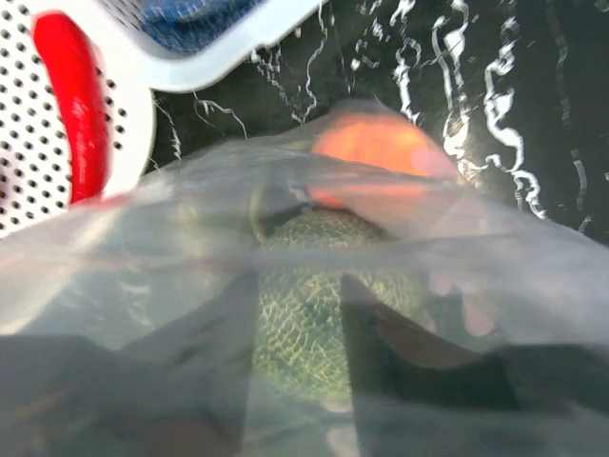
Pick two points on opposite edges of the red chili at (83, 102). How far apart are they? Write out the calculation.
Actual span ≈ 2.9 cm
Edge pixels: (59, 108), (102, 98)
Span in pixels = √((102 − 59)² + (108 − 98)²) = 44 px
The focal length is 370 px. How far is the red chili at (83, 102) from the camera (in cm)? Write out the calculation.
Distance from the camera = focal length × actual span / span in pixels = 370 × 2.9 / 44 = 24.4 cm
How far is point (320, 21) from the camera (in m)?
0.276
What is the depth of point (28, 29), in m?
0.257
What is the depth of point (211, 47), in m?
0.178
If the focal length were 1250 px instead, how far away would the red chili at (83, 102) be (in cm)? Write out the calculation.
Distance from the camera = focal length × actual span / span in pixels = 1250 × 2.9 / 44 = 82.4 cm
